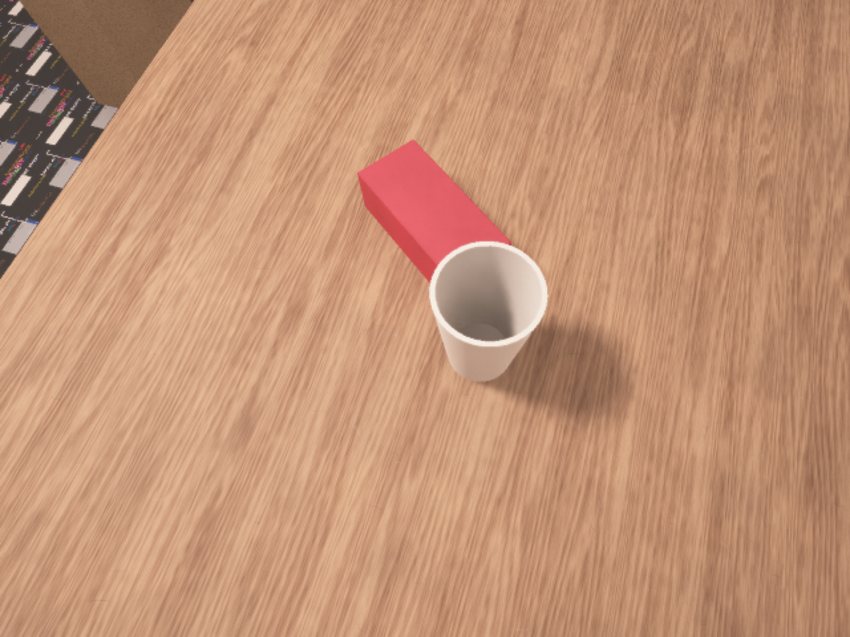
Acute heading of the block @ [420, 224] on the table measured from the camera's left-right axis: 54 degrees
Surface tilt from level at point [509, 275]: 84 degrees
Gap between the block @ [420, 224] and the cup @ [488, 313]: 11 mm
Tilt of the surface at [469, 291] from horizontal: 84 degrees
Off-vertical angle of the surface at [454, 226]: 90 degrees
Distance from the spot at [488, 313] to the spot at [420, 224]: 80 mm
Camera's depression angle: 66 degrees
